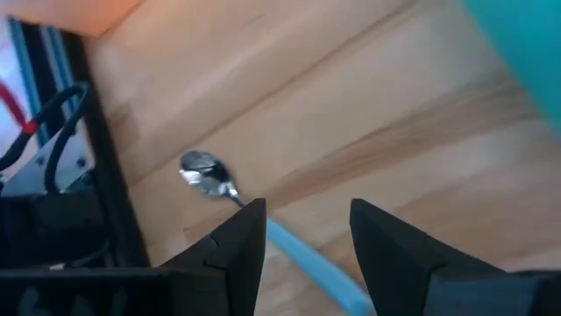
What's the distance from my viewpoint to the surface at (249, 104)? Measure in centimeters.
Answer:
It's roughly 19.9 cm from the lens.
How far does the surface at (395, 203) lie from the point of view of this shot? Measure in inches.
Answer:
I'd say 6.2 in.
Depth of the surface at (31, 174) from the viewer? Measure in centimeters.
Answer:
It's roughly 24.8 cm from the lens.
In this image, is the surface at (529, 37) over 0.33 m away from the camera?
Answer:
no
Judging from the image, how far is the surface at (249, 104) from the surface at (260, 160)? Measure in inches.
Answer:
roughly 1.6 in
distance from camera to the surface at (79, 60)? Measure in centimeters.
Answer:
I'd say 26.6 cm.
